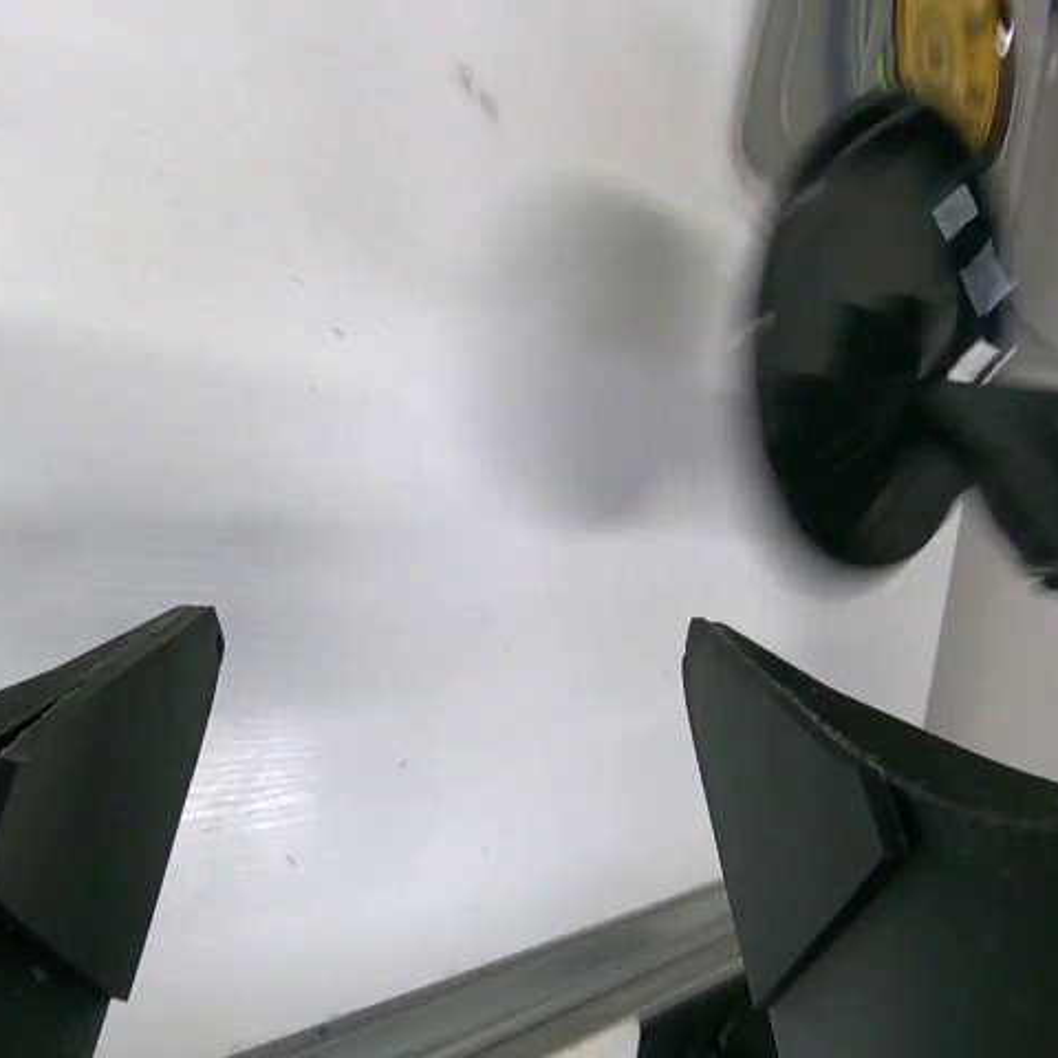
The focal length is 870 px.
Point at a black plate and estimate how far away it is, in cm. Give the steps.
Position in the image: (865, 314)
Edge pixels: (837, 560), (914, 99)
Size in the image = √((914 − 837)² + (560 − 99)²) = 467 px
Actual size ≈ 15.0 cm
Distance = focal length × actual size ÷ size in the image = 870 × 15.0 ÷ 467 = 27.9 cm
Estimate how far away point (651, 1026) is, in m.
0.502
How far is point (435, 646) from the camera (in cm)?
36.7
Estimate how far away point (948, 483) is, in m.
0.322
